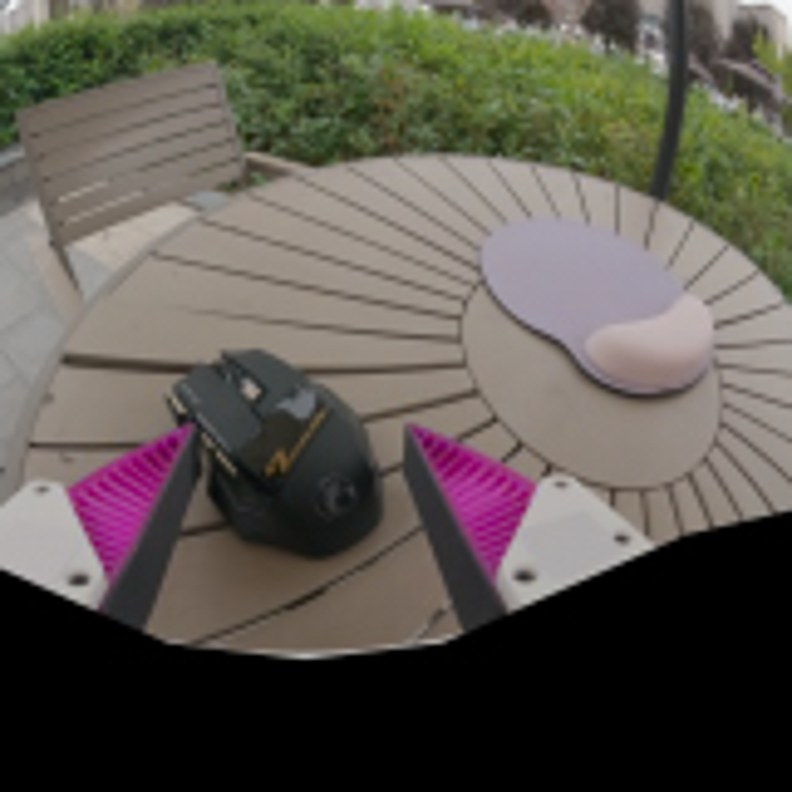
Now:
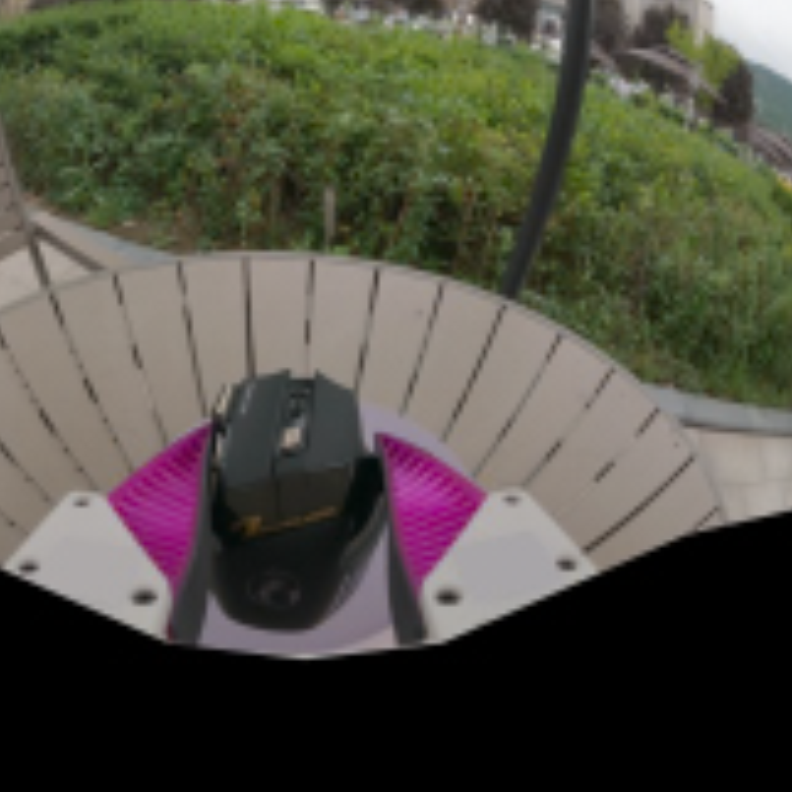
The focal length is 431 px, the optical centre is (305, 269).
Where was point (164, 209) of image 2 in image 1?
hidden
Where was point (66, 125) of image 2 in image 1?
hidden
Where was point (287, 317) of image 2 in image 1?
[532, 186]
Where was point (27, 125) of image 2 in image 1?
hidden
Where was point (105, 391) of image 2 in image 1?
[431, 207]
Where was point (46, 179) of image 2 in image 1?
hidden
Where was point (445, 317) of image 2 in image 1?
[625, 201]
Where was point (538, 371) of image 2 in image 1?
[685, 234]
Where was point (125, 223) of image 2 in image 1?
hidden
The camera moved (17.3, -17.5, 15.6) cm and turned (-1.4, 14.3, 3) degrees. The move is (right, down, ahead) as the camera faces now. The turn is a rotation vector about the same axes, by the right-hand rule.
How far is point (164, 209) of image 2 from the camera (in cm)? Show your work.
Same point in image 1: hidden, so can't triangulate
Depth by eye ≈ 191.8 cm
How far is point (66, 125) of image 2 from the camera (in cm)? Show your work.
Same point in image 1: hidden, so can't triangulate
Depth by eye ≈ 188.1 cm
